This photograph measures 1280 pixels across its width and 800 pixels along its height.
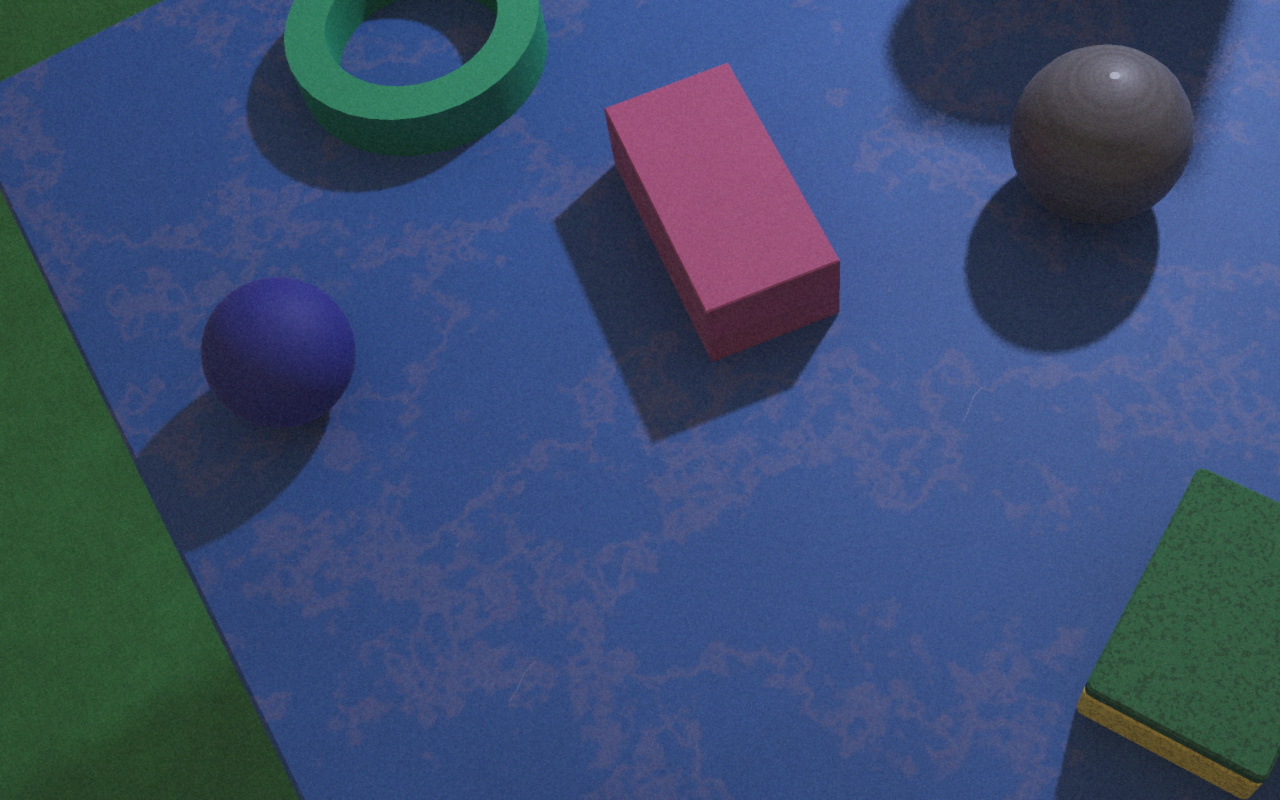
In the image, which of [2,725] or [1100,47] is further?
[2,725]

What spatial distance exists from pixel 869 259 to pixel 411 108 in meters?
0.199

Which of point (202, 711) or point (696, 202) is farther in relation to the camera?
point (202, 711)

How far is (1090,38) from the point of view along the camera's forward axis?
637 millimetres

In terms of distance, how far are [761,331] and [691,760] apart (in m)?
0.164

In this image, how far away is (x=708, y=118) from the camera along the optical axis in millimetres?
592

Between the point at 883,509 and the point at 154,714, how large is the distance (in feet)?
3.145

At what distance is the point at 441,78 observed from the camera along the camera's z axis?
24.93 inches

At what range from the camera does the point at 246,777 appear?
1281 millimetres

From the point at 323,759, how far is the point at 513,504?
0.112 meters

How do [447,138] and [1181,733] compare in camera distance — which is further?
[447,138]

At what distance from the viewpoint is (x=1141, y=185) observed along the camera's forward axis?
0.548 m

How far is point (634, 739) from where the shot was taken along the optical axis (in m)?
0.511

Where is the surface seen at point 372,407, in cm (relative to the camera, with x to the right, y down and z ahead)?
(-10.4, 0.3, 58.6)

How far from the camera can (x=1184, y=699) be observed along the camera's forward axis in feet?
1.548

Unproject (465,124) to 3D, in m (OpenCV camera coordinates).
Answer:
(-0.073, -0.116, 0.636)

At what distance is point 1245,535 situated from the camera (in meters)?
0.496
